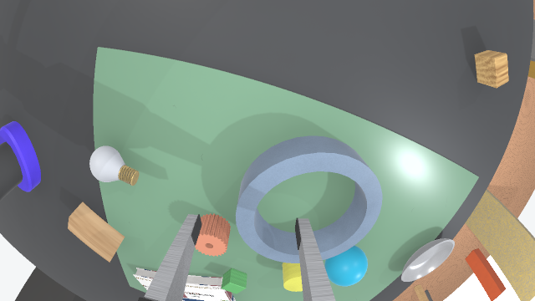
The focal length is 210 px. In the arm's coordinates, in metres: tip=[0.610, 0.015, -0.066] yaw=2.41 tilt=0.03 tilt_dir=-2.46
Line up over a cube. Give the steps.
Cube: at (487, 69)
Going straight down, the gripper lands at: (247, 218)
Offset right in the picture ≈ 0.183 m
Offset up in the picture ≈ 0.115 m
Picture right, in the arm's axes = (cos(yaw), sin(yaw)) = (cos(2.41), sin(2.41)) = (-0.744, 0.668)
Picture up, in the arm's axes = (-sin(yaw), cos(yaw)) = (-0.668, -0.744)
Move = offset right × picture right + offset up × picture up = 0.183 × (-0.744, 0.668) + 0.115 × (-0.668, -0.744) = (-0.213, 0.037) m
Goal = tip + move = (0.610, 0.015) + (-0.213, 0.037) = (0.397, 0.052) m
Length of the move = √((-0.213)² + 0.037²) = 0.216 m
Lined up already (within 0.02 m)? 0.216 ≥ 0.02, so no
